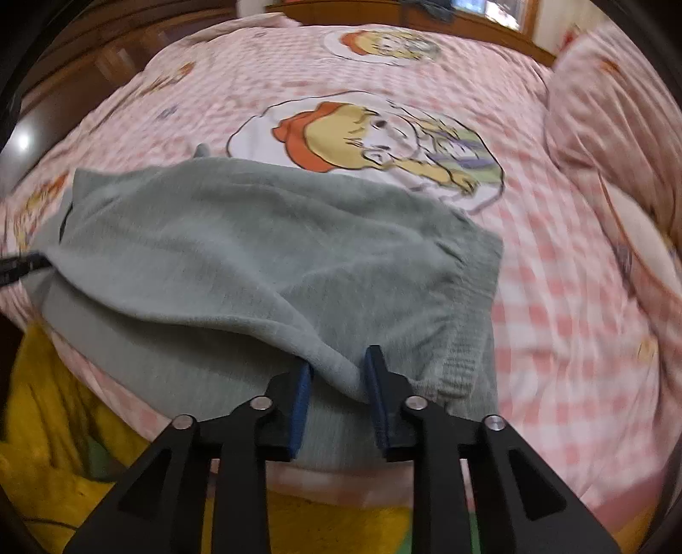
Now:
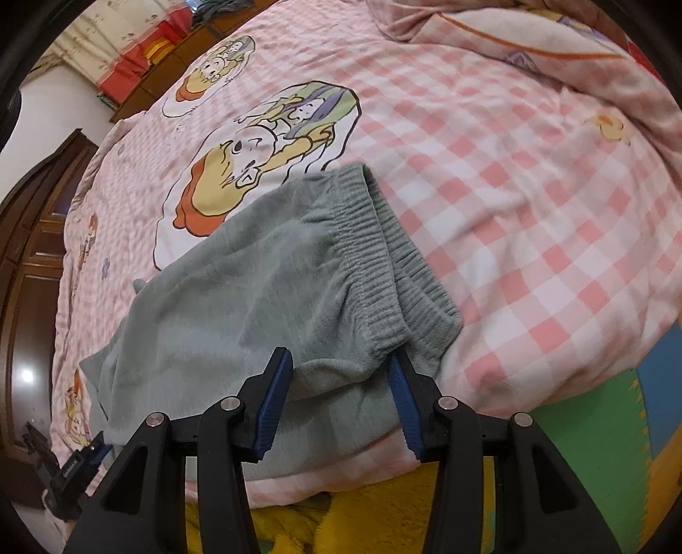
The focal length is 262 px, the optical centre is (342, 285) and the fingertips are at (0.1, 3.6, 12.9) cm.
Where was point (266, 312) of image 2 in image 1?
[343, 288]
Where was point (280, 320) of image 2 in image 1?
[356, 308]
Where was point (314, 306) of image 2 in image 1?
[400, 321]
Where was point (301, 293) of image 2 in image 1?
[398, 302]
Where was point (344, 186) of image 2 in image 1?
[484, 246]
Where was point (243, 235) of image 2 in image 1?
[358, 203]
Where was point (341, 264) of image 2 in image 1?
[446, 303]
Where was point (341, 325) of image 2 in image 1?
[412, 353]
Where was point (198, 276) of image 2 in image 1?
[283, 197]
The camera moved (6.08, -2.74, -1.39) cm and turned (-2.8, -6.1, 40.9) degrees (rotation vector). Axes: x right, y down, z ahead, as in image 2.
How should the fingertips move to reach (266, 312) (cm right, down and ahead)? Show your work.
Match in image 1: (343, 288)
Lens distortion: small
Corrected for the turn = (343, 288) rotated by (2.8, 6.1, -40.9) degrees = (366, 265)
Disparity in x = 366 - 266 = 100 px
Pixels from centre = 366 - 342 = 24 px
Depth = (focal length * move right - pixels from centre * move ahead) / disparity = (262 * 6.08 - 24 * (-1.39)) / 100 = (1592.96 - (-33.36)) / 100 = 1626.32 / 100 = 16.3 cm
Right of the camera = (x - centre x) * depth / focal length = (266 - 342) * 16.3 / 262 = -4.7 cm
Down from the camera = (y - centre y) * depth / focal length = (312 - 285) * 16.3 / 262 = 1.7 cm
Offset = (right, down, depth) - fingertips = (-4.7, 1.7, 16.3) - (0.1, 3.6, 12.9) = (-4.8, -1.9, 3.4) cm
If I closed now, would that point be between the fingertips? no
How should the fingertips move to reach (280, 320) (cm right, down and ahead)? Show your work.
Match in image 1: (356, 308)
Lens distortion: small
Corrected for the turn = (356, 308) rotated by (2.8, 6.1, -40.9) degrees = (389, 272)
Disparity in x = 389 - 280 = 109 px
Pixels from centre = 389 - 342 = 47 px
Depth = (focal length * move right - pixels from centre * move ahead) / disparity = (262 * 6.08 - 47 * (-1.39)) / 109 = (1592.96 - (-65.33)) / 109 = 1658.29 / 109 = 15.2 cm
Right of the camera = (x - centre x) * depth / focal length = (280 - 342) * 15.2 / 262 = -3.6 cm
Down from the camera = (y - centre y) * depth / focal length = (320 - 285) * 15.2 / 262 = 2.0 cm
Offset = (right, down, depth) - fingertips = (-3.6, 2.0, 15.2) - (0.1, 3.6, 12.9) = (-3.7, -1.6, 2.3) cm
If I closed now, would that point be between the fingertips? no
